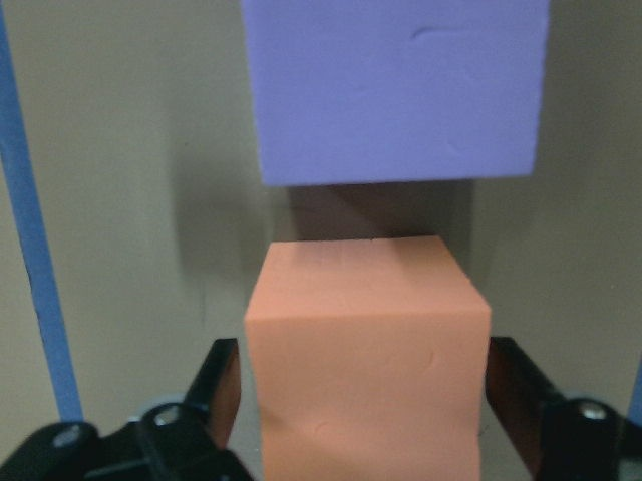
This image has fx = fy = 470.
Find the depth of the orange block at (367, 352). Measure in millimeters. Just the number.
119
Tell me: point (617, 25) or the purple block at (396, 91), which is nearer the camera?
purple block at (396, 91)
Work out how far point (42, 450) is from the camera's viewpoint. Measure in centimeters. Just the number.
9.1
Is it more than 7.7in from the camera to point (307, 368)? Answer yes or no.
no
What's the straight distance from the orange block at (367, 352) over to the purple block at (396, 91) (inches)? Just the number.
2.5
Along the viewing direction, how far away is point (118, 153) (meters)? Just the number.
0.159
